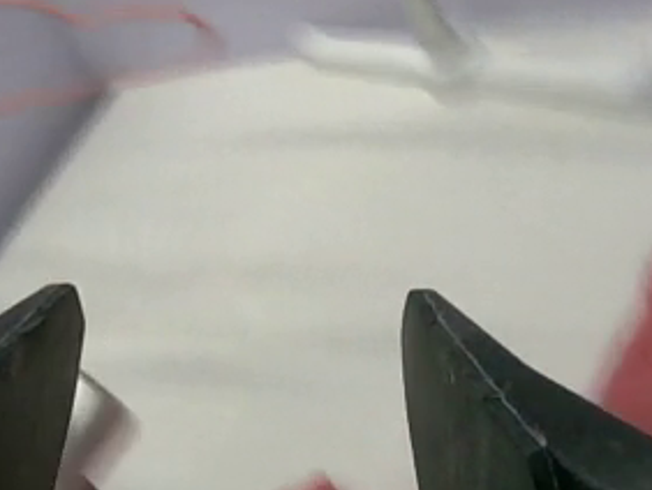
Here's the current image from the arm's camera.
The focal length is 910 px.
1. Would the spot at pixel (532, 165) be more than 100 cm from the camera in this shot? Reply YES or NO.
NO
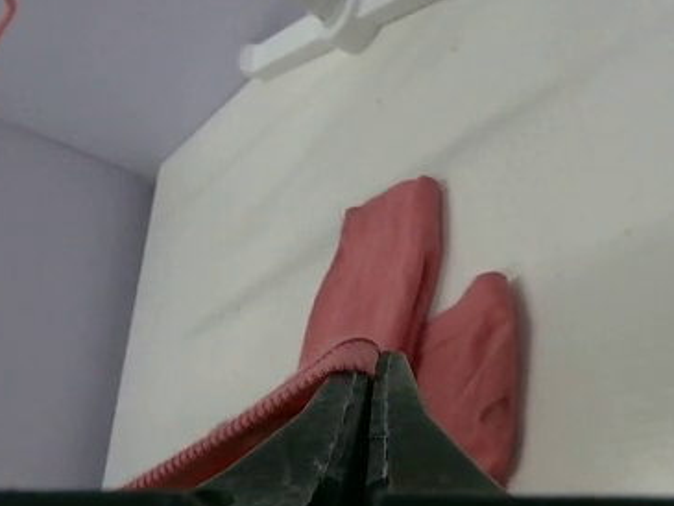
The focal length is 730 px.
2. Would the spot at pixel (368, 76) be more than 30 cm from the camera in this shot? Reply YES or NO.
YES
